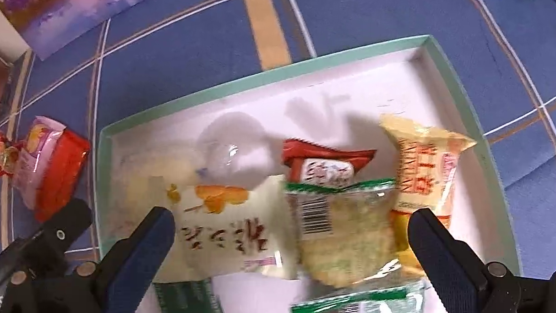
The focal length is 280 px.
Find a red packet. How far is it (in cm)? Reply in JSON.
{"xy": [313, 164], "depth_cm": 17.5}
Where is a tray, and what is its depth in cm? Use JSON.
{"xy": [328, 100], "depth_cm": 21.7}
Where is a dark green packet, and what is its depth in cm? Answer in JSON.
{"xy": [191, 307], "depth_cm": 14.9}
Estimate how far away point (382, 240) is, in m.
0.134
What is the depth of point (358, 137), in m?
0.203
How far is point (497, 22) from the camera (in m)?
0.224
